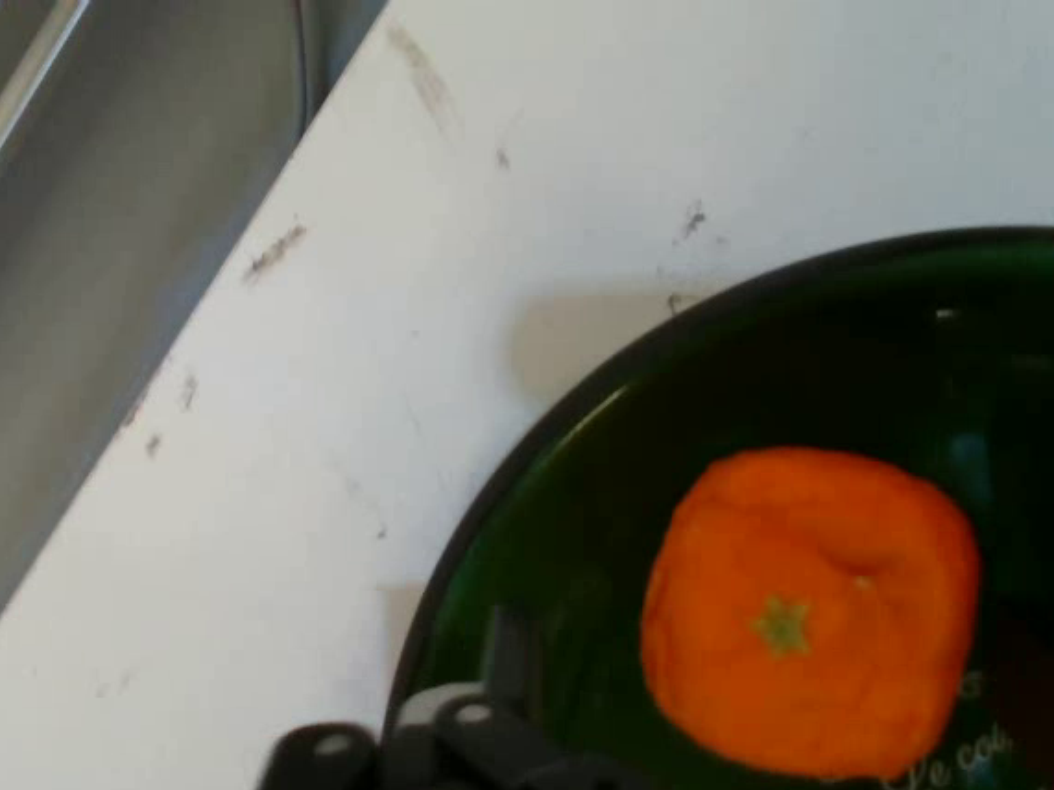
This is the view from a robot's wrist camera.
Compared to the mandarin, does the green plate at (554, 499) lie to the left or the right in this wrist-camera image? left
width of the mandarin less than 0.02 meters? no
